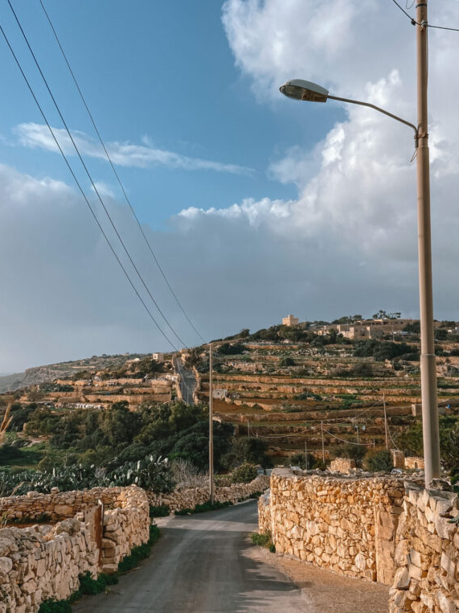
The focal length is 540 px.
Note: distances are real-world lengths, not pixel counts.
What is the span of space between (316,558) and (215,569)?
7.93 ft

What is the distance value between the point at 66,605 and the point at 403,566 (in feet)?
17.2

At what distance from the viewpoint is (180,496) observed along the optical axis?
2666cm

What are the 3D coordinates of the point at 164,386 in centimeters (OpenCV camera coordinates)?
(-919, 1135, 7529)

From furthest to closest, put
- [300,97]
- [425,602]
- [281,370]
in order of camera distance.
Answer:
[281,370] → [300,97] → [425,602]

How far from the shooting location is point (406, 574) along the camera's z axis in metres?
5.41

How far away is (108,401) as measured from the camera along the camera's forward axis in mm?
67848

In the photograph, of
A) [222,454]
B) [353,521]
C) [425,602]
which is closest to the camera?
[425,602]

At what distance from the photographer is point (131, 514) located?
1350 cm

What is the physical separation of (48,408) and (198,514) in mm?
43943

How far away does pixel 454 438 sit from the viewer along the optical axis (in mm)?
5500

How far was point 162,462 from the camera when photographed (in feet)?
91.4

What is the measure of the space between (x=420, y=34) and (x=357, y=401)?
53407mm

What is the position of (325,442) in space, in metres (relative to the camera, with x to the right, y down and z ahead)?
(8.24, 11.81, 46.51)

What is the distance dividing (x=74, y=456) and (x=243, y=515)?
59.1 ft

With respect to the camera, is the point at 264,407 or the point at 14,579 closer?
the point at 14,579

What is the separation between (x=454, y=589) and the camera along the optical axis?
180 inches

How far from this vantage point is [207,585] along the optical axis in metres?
10.6

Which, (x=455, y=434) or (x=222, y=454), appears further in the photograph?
(x=222, y=454)

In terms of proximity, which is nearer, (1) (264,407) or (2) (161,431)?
(2) (161,431)

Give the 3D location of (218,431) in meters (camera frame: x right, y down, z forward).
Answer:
(-1.04, 11.46, 48.89)

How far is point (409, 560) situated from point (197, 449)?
37.7 m

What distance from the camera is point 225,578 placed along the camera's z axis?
11391 millimetres
